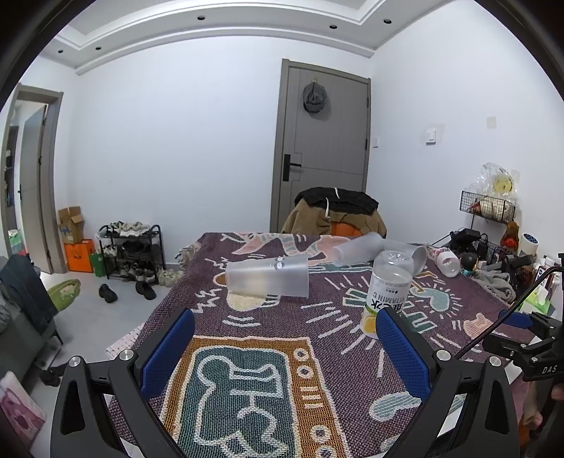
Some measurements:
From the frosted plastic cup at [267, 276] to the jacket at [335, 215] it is 0.97 m.
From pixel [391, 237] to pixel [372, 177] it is 0.63 m.
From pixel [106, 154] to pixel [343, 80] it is 2.39 m.
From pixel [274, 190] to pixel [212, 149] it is 0.65 m.
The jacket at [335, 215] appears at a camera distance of 1.26 m.
